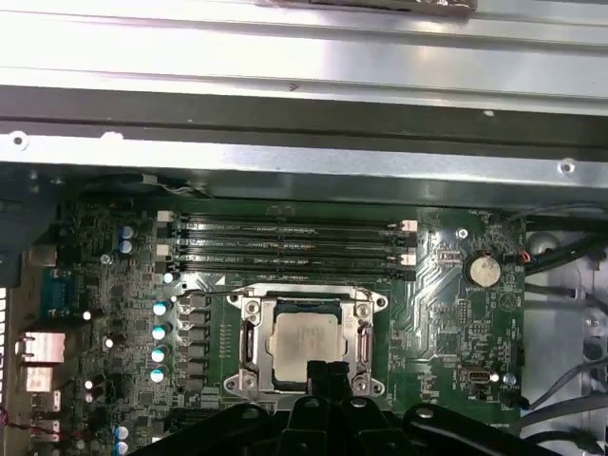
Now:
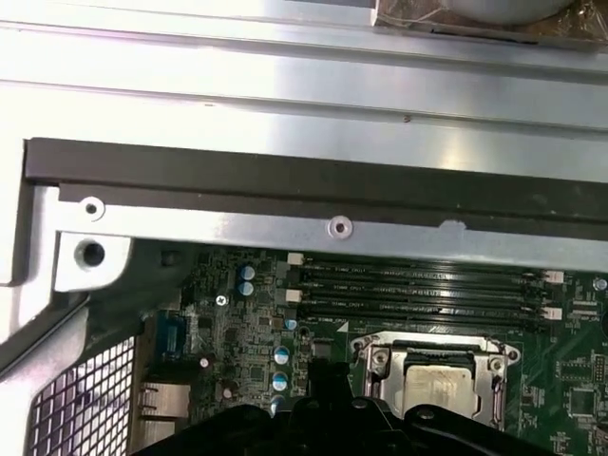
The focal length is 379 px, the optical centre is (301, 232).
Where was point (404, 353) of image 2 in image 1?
[273, 302]
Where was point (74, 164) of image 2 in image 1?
out of view
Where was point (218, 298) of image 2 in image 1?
[103, 257]
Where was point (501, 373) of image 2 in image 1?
[367, 318]
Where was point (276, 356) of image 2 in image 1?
[155, 308]
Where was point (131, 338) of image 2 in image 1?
[3, 289]
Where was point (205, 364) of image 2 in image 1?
[88, 317]
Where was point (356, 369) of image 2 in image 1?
[233, 318]
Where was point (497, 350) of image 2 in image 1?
[365, 297]
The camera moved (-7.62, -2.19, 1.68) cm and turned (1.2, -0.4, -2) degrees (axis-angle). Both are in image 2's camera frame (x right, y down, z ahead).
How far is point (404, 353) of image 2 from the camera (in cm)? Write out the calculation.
Same point in image 1: (273, 302)
Lens distortion: small
Without the rotation = (273, 302) rotated by (-1.2, 0.4, 2) degrees = (273, 309)
Disparity in x = 273 - 404 = -131 px
Pixels from centre = 273 - 301 = -28 px
Depth = (focal length × move right - pixels from centre × move ahead) / disparity = (379 × (-7.62) - (-28) × 1.68) / (-131) = (-2887.98 - (-47.04)) / (-131) = -2840.94 / (-131) = 21.7 cm
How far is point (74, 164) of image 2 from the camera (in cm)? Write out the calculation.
Same point in image 1: out of view, so can't triangulate
Depth by eye ≈ 7.4 cm
